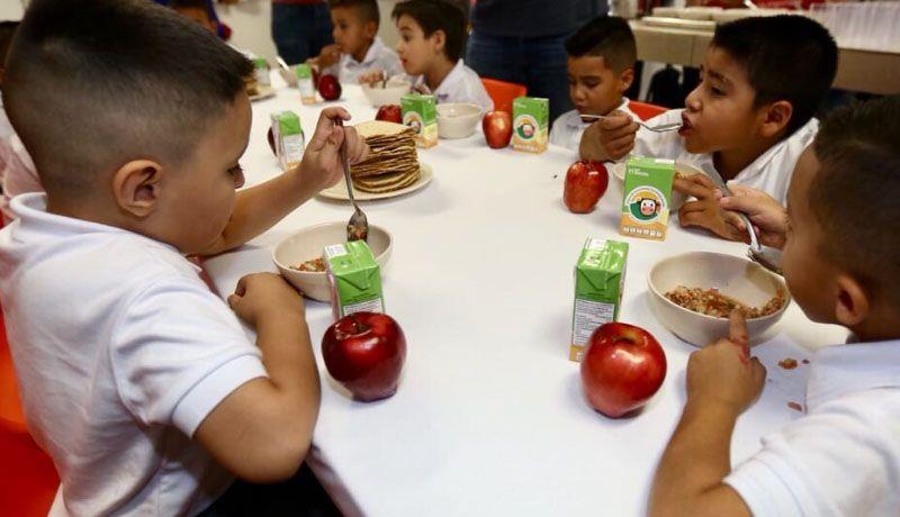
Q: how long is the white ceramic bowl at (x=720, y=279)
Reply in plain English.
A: My estimate is 15.1 cm.
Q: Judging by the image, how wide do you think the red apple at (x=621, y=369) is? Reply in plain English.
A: Somewhere near 7.9 cm.
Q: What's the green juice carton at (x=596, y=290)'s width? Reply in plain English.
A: Somewhere near 4.4 cm.
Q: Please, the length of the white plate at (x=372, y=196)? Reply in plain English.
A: About 17.4 cm, I think.
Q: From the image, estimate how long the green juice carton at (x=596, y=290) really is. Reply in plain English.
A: It comes to about 11.5 cm.
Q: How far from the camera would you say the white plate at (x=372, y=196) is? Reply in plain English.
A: It's roughly 108.1 cm from the lens.
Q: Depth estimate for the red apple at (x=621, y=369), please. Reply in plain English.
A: Close to 61.7 cm.
